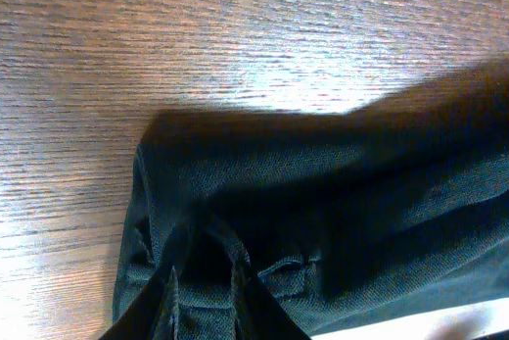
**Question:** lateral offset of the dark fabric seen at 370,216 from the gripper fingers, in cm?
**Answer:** Estimate: 6.9 cm right.

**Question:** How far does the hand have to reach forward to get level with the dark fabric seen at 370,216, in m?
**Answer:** 0.040 m from the fingertips.

